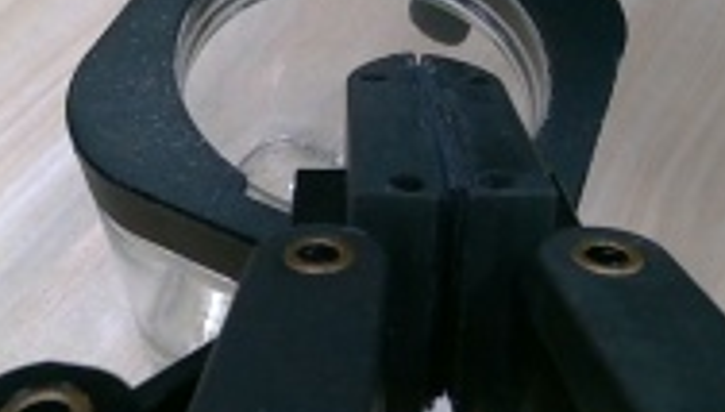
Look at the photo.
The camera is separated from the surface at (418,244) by 8.4 centimetres.
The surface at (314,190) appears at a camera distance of 9.5 centimetres.
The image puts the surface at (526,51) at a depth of 13.0 centimetres.
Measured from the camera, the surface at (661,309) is 6.8 centimetres away.
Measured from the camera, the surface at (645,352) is 6.4 centimetres away.
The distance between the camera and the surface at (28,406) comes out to 6.3 centimetres.
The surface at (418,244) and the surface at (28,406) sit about 3.8 centimetres from each other.
